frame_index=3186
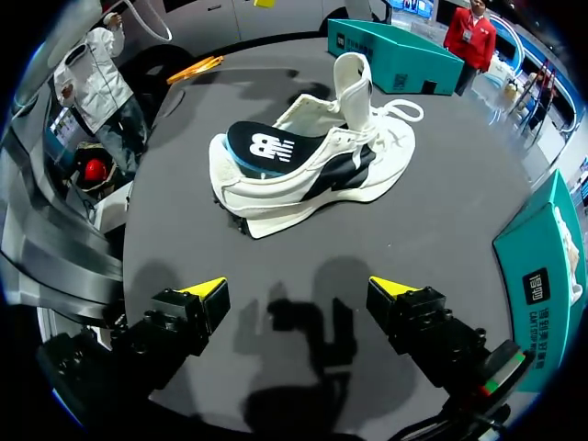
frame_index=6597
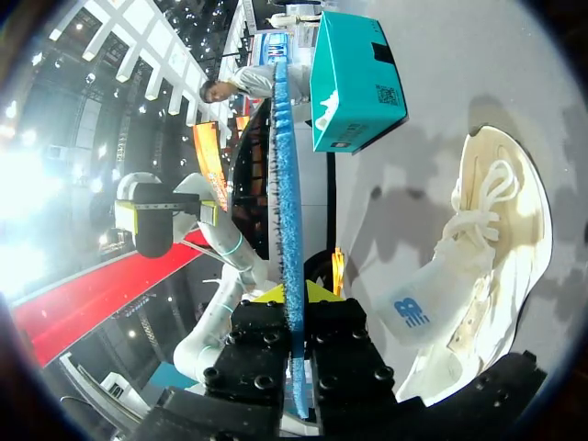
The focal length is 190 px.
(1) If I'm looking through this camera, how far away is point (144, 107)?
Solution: around 379.0 centimetres
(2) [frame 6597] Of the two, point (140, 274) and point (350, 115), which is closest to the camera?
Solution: point (350, 115)
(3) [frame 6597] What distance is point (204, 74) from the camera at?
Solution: around 586.0 centimetres
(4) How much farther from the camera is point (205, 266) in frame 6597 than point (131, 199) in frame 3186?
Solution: 555.8 centimetres
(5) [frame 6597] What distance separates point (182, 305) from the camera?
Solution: around 526.3 centimetres
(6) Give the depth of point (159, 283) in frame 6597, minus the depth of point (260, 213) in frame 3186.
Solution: 433.4 centimetres
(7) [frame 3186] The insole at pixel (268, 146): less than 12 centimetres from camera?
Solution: no
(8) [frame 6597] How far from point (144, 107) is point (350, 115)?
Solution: around 647.0 centimetres
